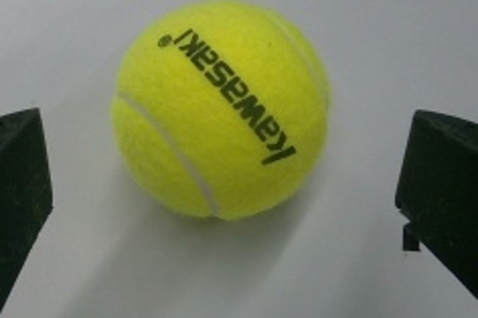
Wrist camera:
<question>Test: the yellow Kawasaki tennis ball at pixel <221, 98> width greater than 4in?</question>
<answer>Nope.</answer>
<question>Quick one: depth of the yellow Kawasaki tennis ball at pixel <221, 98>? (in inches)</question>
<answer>4.2</answer>
